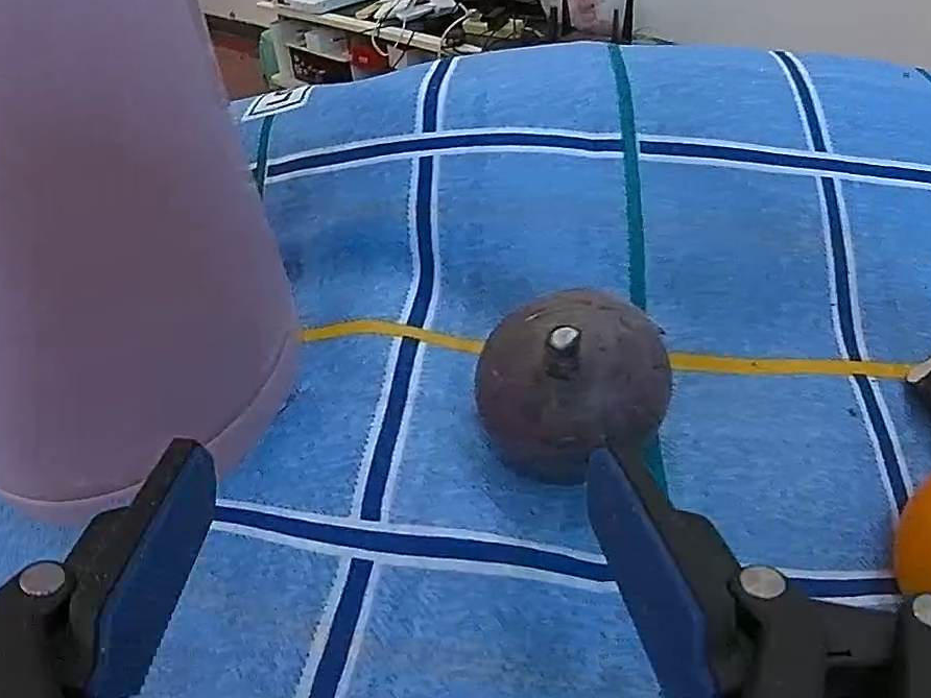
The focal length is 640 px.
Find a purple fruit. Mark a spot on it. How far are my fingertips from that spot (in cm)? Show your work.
Where the fingertips would meet: at (395, 449), depth ≈ 13.1 cm
Purple fruit: at (573, 375), depth ≈ 13.8 cm
Forward = object depth - fingertip depth = 13.8 - 13.1 = 0.7 cm
Right of the fingertips ≈ 3.9 cm
Down from the fingertips ≈ -1.4 cm
Total distance = sqrt(forward^2 + right^2 + down^2) = sqrt(0.7^2 + 3.9^2 + (-1.4)^2) = 4.2 cm
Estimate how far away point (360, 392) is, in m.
0.198
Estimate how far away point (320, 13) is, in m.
1.930
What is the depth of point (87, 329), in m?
0.143
